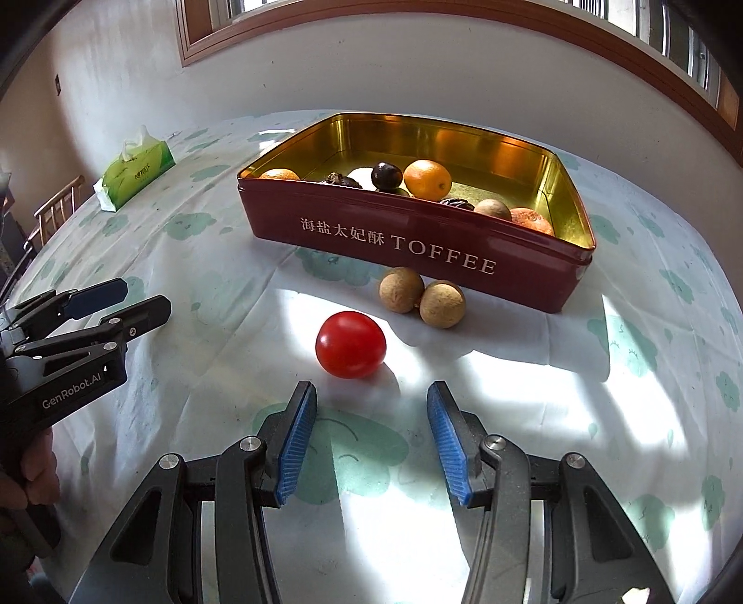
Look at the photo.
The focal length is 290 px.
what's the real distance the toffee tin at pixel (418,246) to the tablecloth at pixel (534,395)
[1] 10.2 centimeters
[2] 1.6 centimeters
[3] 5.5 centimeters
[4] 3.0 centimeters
1

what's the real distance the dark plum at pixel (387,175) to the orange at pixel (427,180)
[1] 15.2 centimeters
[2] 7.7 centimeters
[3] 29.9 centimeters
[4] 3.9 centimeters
4

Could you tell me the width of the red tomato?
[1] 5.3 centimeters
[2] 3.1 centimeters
2

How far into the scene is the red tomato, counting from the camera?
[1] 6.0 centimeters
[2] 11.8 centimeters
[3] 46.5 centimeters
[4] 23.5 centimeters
2

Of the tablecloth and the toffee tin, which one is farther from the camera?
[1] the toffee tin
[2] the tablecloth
1

